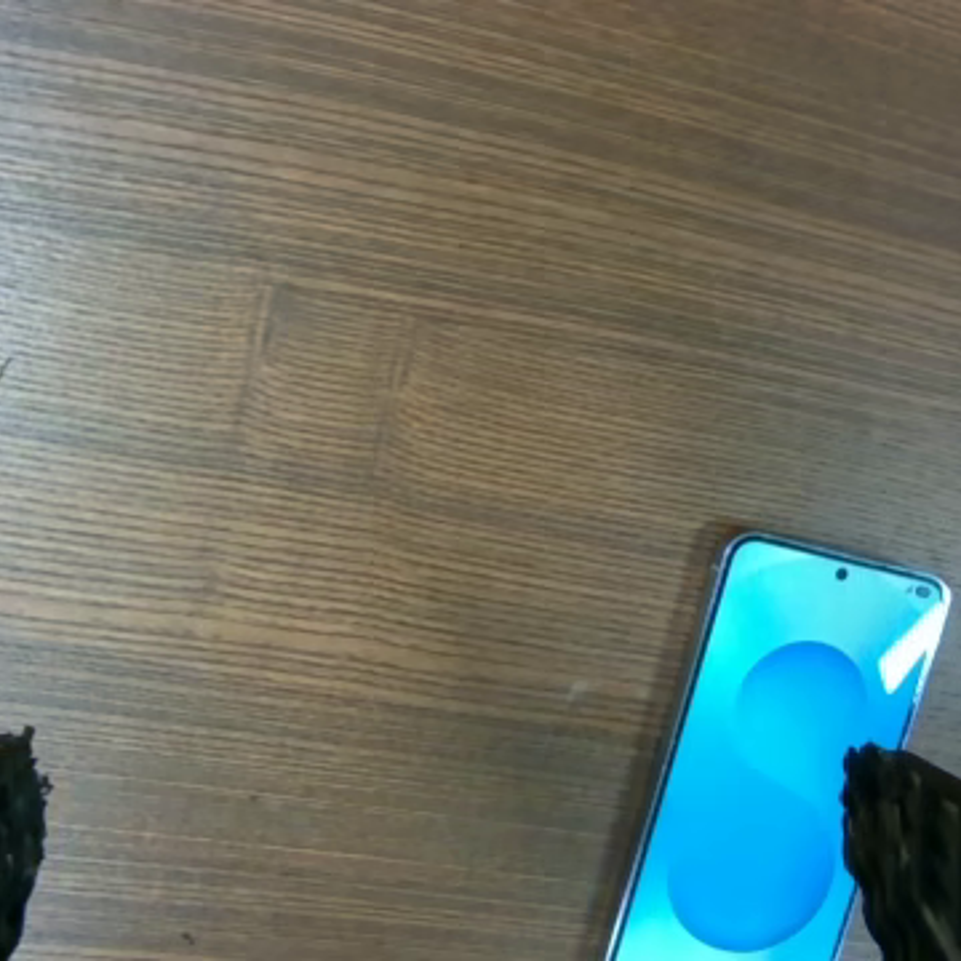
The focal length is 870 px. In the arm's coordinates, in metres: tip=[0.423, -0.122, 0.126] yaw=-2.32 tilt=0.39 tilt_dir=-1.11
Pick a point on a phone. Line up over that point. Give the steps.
Phone: at (823, 625)
Where the gripper would land: (380, 563)
Gap right in the image ≈ 0.125 m
Gap up in the image ≈ -0.019 m
Image right, in the arm's axes = (cos(yaw), sin(yaw)) = (cos(-2.32), sin(-2.32)) = (-0.681, -0.732)
Image up, in the arm's axes = (-sin(yaw), cos(yaw)) = (0.732, -0.681)
Move = gap right * image right + gap up * image up = 0.125 * (-0.681, -0.732) + (-0.019) * (0.732, -0.681) = (-0.099, -0.079) m
Target = tip + move = (0.423, -0.122) + (-0.099, -0.079) = (0.324, -0.201) m
Distance to move = sqrt((-0.099)^2 + (-0.079)^2) = 0.127 m
Lined up before the move (within 0.02 m)? 0.127 >= 0.02, so no
